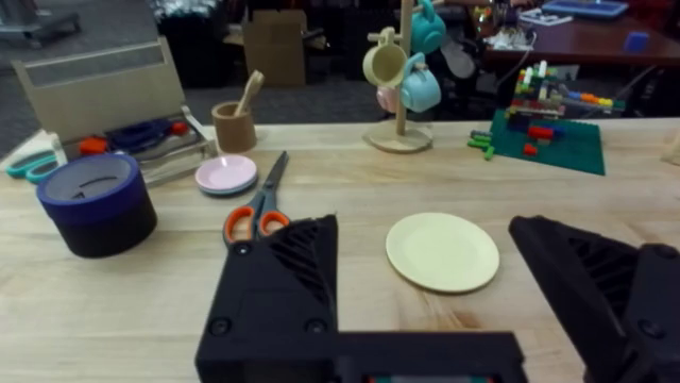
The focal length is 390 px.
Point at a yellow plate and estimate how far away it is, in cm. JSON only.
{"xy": [442, 251], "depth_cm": 41.0}
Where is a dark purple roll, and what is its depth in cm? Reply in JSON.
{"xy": [102, 179], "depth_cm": 45.0}
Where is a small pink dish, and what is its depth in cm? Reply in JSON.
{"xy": [227, 171], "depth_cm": 52.9}
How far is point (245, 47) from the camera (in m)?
3.04
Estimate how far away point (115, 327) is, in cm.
34.5
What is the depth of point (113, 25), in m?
4.75
